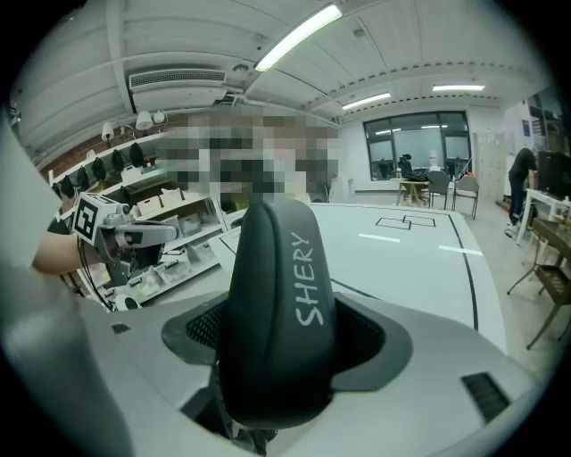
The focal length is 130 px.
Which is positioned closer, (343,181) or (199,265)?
(199,265)

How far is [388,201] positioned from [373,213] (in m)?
3.841

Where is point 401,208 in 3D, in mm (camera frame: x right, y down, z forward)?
(434, -70, 414)

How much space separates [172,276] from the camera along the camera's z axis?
1.250 metres

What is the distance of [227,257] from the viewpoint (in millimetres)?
363

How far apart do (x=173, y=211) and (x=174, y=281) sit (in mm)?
1028

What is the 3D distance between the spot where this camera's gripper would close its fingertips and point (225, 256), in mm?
314

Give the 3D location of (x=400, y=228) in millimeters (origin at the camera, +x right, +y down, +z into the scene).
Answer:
(310, 3, 301)

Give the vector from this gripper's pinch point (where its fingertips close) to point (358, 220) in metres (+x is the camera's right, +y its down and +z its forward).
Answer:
(0.244, -0.073, 0.304)

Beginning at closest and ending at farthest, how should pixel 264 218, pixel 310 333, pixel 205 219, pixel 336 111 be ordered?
pixel 310 333, pixel 264 218, pixel 205 219, pixel 336 111

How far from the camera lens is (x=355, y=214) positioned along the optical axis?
467 mm

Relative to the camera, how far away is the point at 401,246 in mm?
237

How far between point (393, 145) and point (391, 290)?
17.745 feet

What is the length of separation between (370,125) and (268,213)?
18.812ft

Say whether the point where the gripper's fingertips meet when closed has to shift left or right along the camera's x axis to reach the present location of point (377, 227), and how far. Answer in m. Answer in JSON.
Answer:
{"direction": "right", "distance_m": 0.268}

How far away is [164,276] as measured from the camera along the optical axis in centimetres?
118.4

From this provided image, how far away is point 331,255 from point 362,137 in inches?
216.91

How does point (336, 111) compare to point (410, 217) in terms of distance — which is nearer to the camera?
point (410, 217)

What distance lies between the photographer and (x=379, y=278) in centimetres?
18.6

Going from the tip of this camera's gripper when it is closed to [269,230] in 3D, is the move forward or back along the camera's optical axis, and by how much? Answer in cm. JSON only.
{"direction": "back", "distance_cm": 2.0}

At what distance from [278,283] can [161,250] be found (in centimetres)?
28.0

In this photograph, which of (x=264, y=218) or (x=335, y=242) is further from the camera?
(x=335, y=242)

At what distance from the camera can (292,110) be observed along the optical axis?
2.496 metres

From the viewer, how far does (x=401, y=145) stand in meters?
3.150

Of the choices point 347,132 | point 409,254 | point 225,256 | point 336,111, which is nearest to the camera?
point 409,254

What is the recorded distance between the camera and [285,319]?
0.201 feet

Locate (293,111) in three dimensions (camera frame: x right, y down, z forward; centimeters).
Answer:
(18.6, -268.1, 254.2)
